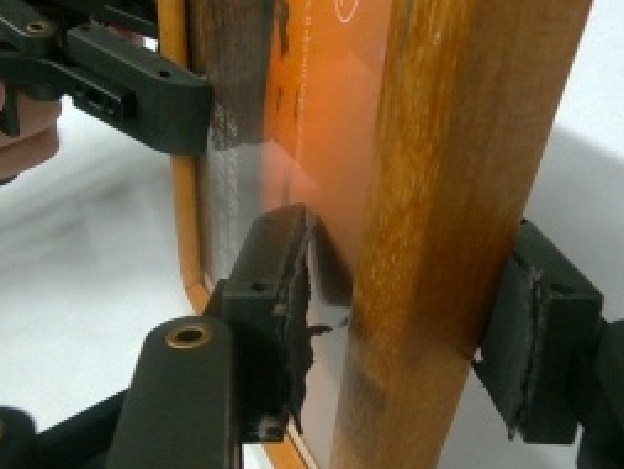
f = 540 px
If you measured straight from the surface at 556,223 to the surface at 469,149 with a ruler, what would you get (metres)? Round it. approx 0.14 m
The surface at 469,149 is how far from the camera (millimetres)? About 61 mm from the camera.
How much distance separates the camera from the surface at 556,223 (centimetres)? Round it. That's 18 cm.
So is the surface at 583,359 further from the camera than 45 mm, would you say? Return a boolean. true
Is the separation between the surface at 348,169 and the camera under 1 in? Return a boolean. false
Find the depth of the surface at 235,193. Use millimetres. About 141 mm.
